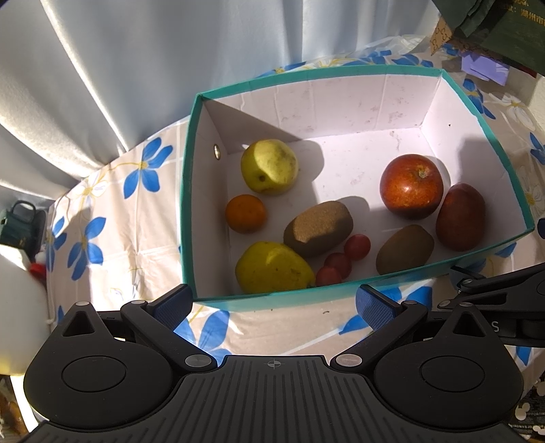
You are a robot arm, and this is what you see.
the depth at the table near (x=112, y=211)? -> The camera is 326 millimetres from the table near (x=112, y=211).
What's the z-distance of the pale curtain near (x=102, y=68) from the camera? -> Somewhere near 225 millimetres.
Depth estimate for pixel (x=282, y=341), please. -> Roughly 229 millimetres from the viewpoint.
Pixel (x=471, y=227) is it farther from camera than pixel (x=221, y=138)? Reply YES or NO. -> NO.
Judge whether pixel (x=324, y=227) lies more than 96 millimetres away from the camera. Reply YES or NO. -> YES.
